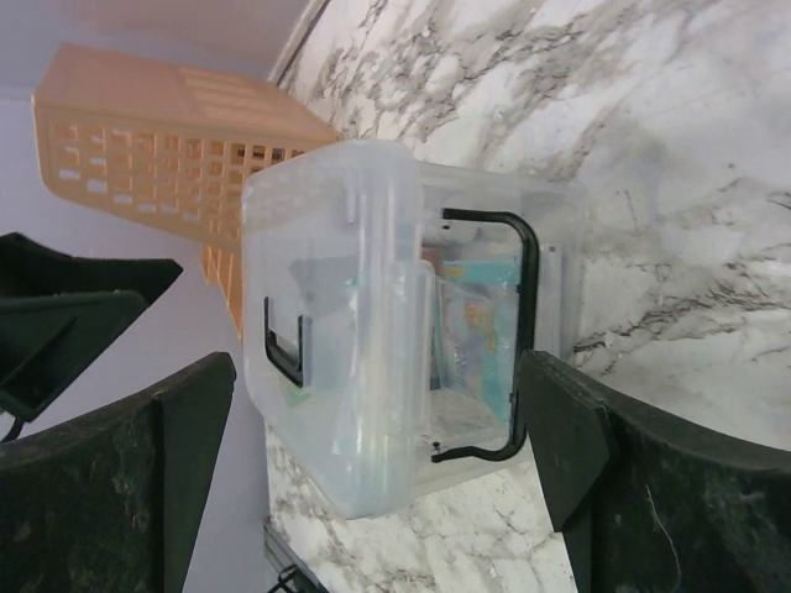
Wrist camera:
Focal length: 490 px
Which side of the black handle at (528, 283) would I tap, left or right as seen in the image, to move it closer to the lid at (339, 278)? Return JSON. Answer: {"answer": "right"}
If the lid slid steadily leftward across the picture while the black handle stayed put, would their side-to-side gap shrink at first? Return JSON. Answer: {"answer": "no"}
